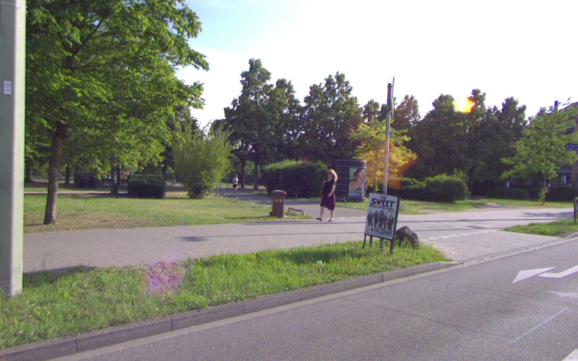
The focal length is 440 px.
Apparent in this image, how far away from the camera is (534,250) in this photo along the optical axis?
38.2ft

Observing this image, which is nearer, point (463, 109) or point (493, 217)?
point (493, 217)

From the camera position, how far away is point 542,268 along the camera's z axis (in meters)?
8.87

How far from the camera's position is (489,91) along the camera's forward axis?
194 ft

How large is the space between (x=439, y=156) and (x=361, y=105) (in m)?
13.9

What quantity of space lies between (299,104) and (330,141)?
760 cm

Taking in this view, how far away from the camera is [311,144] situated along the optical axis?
48.6 m

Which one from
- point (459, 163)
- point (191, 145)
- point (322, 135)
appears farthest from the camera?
point (459, 163)

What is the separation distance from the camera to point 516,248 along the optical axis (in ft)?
38.8

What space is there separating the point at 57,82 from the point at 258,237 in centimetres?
532

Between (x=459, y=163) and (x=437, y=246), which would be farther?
(x=459, y=163)

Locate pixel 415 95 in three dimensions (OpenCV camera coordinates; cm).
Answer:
(1521, -995, 5616)

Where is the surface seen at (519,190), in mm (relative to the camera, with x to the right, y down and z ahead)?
(26688, 1176, 55095)

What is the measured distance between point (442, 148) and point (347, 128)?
1414 centimetres

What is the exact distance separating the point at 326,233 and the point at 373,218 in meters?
2.29

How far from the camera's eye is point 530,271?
8.53 meters

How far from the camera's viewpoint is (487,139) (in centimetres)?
5916

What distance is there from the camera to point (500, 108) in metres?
57.9

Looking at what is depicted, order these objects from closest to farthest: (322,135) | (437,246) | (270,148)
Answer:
(437,246) → (270,148) → (322,135)

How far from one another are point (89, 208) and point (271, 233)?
8417 mm

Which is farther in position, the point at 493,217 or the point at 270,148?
the point at 270,148

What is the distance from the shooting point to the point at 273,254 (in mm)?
7787

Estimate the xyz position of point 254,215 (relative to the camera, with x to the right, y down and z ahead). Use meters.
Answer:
(-1.20, 1.15, 15.33)
